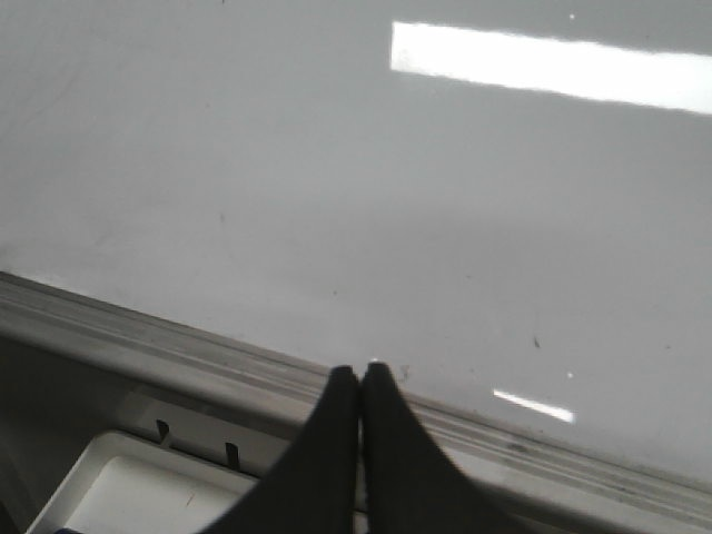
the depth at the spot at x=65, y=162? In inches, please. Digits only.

7.8

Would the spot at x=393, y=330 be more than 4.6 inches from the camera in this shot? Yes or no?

Yes.

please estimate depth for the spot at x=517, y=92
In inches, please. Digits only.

7.1

